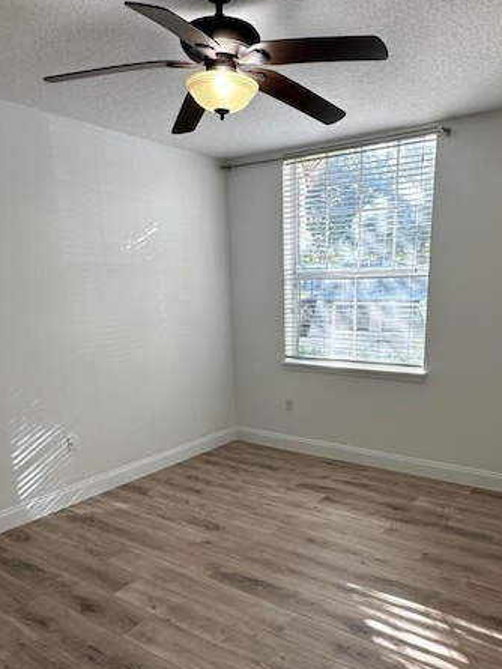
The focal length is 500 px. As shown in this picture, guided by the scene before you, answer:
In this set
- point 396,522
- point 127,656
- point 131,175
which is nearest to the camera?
point 127,656

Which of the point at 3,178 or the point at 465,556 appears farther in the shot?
the point at 3,178

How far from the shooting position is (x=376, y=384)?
12.6 feet

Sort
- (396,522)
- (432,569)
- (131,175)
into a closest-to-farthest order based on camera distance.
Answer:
(432,569)
(396,522)
(131,175)

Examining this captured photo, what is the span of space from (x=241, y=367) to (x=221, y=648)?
298 cm

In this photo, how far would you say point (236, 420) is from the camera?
15.6 ft

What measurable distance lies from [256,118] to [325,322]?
154cm

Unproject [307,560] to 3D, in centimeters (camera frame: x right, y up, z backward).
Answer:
(30, -122, -250)

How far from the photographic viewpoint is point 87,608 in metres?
2.14

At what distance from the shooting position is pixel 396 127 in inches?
143

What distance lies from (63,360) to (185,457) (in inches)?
54.3

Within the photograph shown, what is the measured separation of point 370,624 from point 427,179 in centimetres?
285

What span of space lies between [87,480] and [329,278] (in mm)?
2371

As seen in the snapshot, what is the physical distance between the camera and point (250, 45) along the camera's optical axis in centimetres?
197

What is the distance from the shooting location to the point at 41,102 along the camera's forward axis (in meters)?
3.20

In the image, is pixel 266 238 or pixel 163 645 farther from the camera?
pixel 266 238

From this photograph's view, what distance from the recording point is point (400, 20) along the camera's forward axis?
2.26m

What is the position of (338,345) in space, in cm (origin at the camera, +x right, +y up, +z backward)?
(72, -13, -407)

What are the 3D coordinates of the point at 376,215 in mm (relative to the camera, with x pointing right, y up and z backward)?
(924, 805, -3830)

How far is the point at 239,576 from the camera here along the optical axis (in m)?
2.35

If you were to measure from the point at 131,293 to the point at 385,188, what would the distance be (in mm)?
1971

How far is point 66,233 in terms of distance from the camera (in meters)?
3.45

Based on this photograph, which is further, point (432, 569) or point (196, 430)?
point (196, 430)
